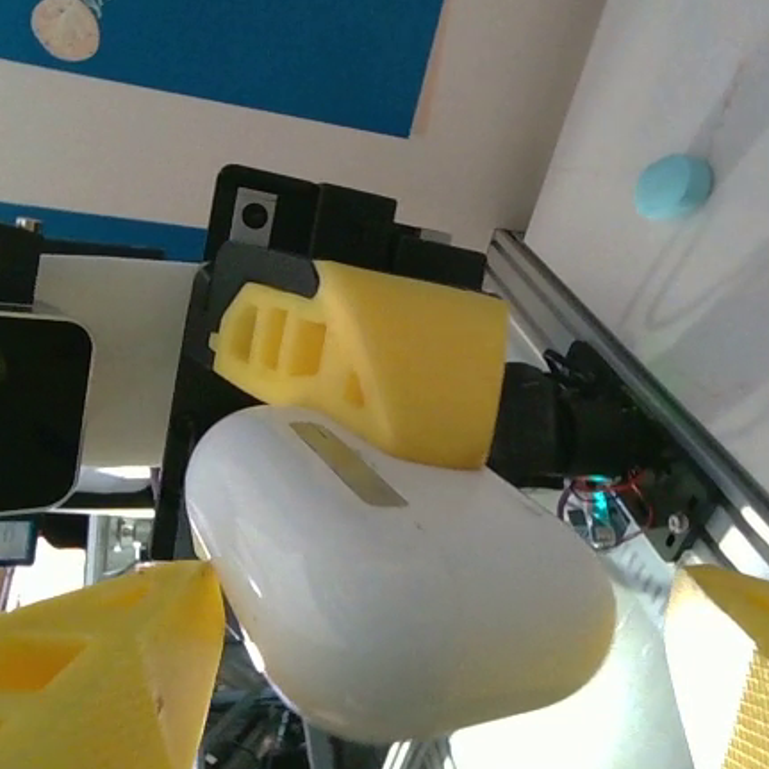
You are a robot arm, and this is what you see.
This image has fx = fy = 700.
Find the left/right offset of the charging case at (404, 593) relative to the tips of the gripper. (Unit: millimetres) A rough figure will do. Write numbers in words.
Left four millimetres.

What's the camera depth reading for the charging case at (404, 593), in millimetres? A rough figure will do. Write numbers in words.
Seventy millimetres.

